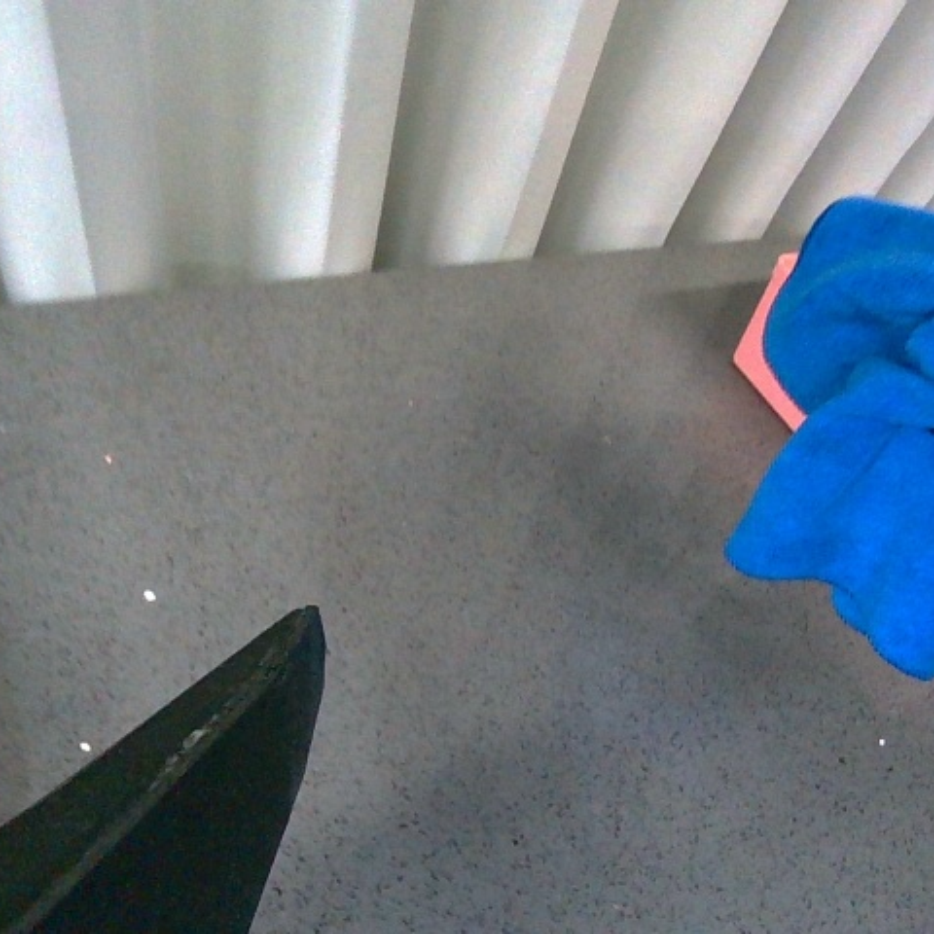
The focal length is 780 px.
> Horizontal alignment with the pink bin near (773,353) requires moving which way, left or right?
Right, I think.
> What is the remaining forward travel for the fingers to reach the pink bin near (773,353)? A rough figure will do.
8 in or so.
